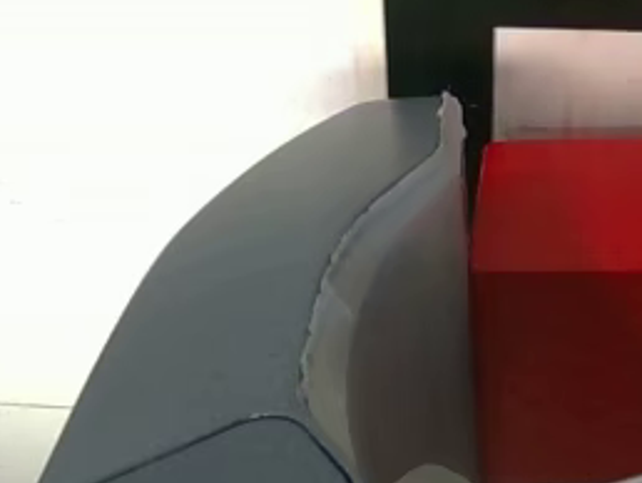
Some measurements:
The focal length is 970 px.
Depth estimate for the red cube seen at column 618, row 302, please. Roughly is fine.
approx. 0.12 m
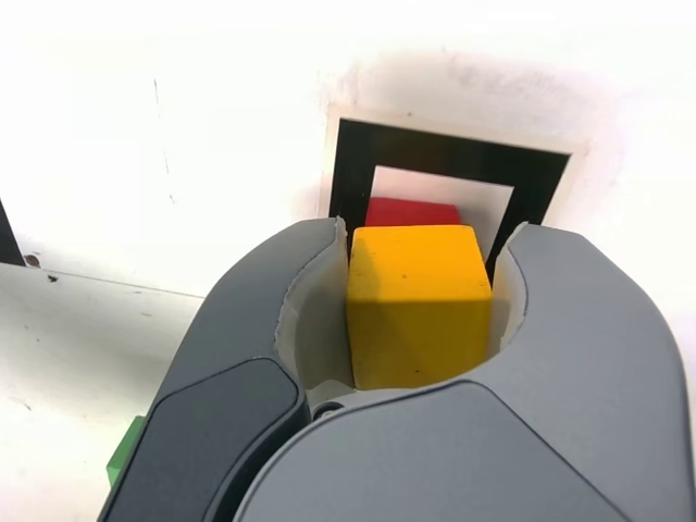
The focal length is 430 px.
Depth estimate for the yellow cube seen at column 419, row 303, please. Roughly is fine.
approx. 0.12 m
